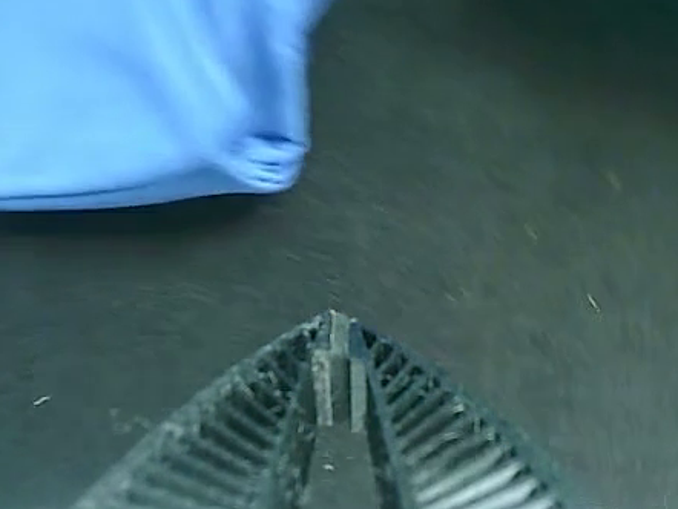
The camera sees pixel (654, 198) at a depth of 0.196 meters.
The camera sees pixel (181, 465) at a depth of 0.093 meters.
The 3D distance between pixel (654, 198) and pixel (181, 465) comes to 0.158 meters.
